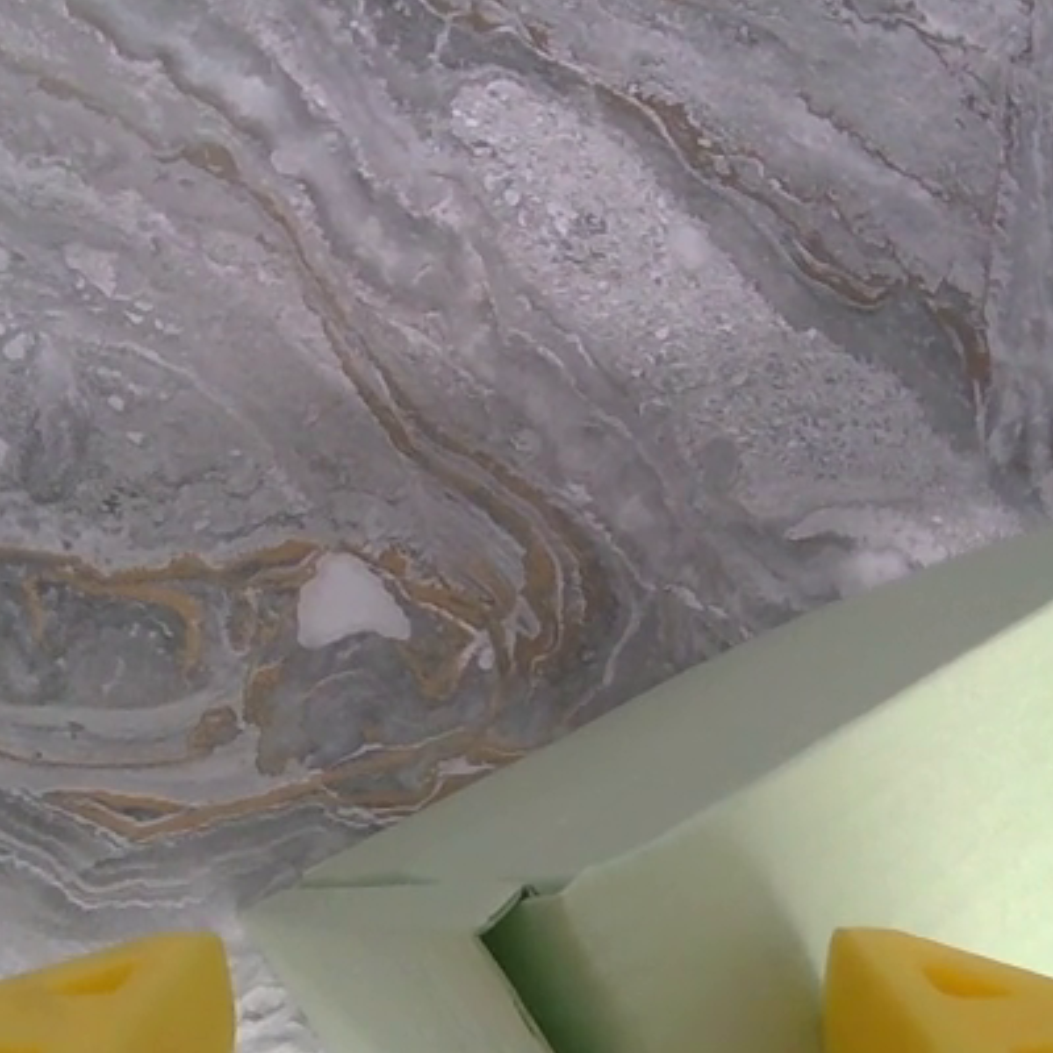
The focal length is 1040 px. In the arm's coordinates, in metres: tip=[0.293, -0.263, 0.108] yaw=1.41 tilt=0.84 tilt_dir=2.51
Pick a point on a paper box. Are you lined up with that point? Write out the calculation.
Paper box: at (996, 756)
Going straight down, the gripper lands at: (522, 990)
Error right in the picture ≈ 0.054 m
Error up in the picture ≈ 0.023 m
Picture right, in the arm's axes = (cos(yaw), sin(yaw)) = (cos(1.41), sin(1.41)) = (0.160, 0.987)
Picture up, in the arm's axes = (-sin(yaw), cos(yaw)) = (-0.987, 0.160)
Move = error right × picture right + error up × picture up = 0.054 × (0.160, 0.987) + 0.023 × (-0.987, 0.160) = (-0.014, 0.057) m
Goal = tip + move = (0.293, -0.263) + (-0.014, 0.057) = (0.279, -0.206) m
Length of the move = √((-0.014)² + 0.057²) = 0.059 m
Lined up (within 0.02 m)? 0.059 ≥ 0.02, so no
